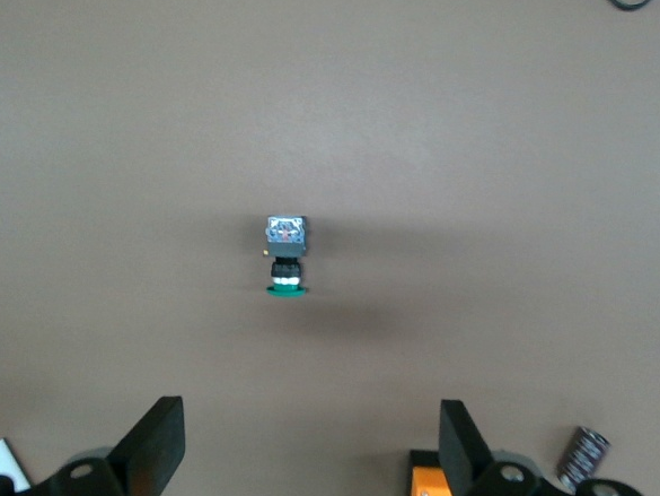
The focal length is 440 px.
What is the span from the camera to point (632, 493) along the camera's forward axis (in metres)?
0.093

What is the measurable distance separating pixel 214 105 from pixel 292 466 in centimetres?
39.3

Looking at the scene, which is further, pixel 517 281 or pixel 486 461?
pixel 517 281

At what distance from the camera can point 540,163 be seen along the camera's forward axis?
0.421 meters

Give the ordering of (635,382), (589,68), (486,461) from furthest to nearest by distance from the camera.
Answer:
(635,382)
(589,68)
(486,461)

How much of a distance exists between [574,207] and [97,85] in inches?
19.12

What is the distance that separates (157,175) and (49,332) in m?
0.211

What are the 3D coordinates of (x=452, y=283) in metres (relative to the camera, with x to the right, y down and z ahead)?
(0.126, 0.036, 0.444)

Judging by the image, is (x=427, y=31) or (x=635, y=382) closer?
(x=427, y=31)

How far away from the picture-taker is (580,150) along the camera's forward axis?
0.417 m

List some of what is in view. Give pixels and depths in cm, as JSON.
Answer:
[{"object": "small dark cylinder", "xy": [580, 459], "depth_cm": 44.4}]

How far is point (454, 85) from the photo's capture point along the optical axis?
1.358 ft

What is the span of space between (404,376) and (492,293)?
128 millimetres

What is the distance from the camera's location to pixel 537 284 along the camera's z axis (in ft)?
1.444

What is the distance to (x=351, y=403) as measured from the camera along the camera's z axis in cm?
47.1

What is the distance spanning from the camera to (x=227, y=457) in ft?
1.601

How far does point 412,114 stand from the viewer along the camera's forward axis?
42.0 cm

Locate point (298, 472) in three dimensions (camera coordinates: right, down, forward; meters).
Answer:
(-0.035, 0.252, 0.487)
